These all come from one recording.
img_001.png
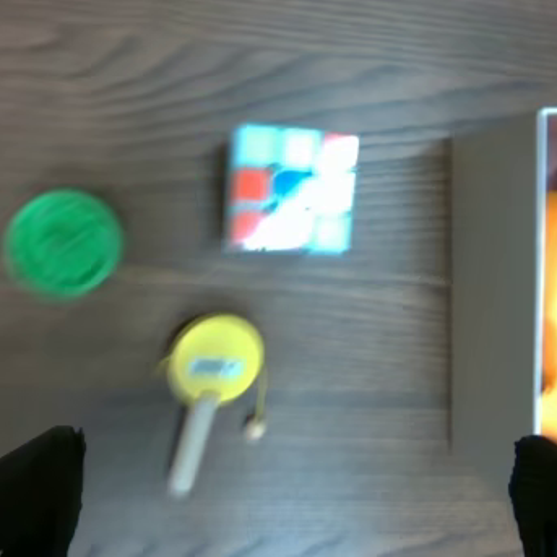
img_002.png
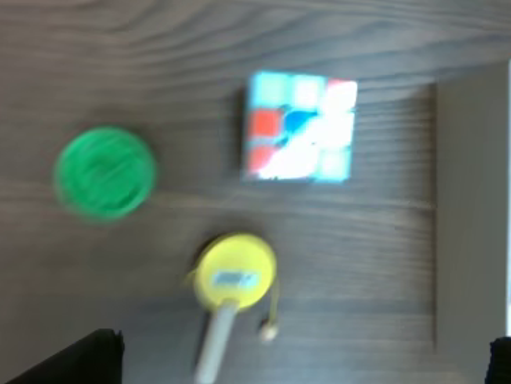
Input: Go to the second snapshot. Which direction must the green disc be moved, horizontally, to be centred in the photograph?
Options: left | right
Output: right
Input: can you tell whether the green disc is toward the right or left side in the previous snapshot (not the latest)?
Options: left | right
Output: left
